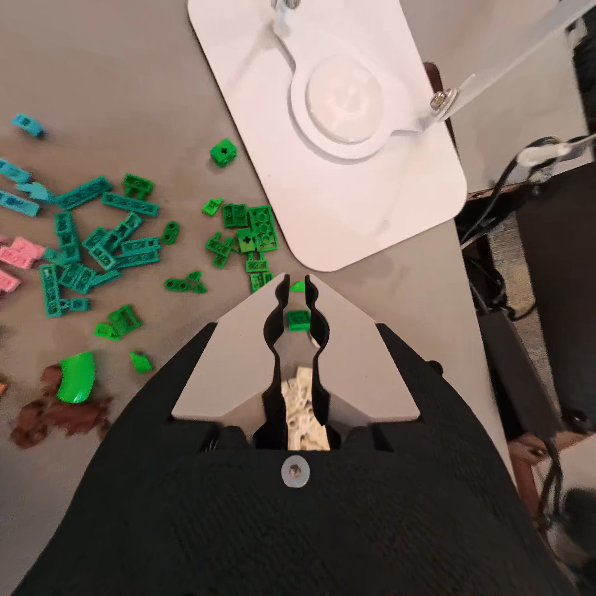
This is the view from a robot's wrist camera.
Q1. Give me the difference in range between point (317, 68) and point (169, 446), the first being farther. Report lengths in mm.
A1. Measured from the camera, point (317, 68) sits behind point (169, 446) by 126 mm.

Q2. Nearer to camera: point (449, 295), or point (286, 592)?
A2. Of point (449, 295) and point (286, 592), the lower depth value goes to point (286, 592).

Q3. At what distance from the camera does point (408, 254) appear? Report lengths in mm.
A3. From where the picture was taken, point (408, 254) is about 209 mm away.

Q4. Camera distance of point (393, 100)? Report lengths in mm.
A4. Point (393, 100) lies at roughly 199 mm from the camera.

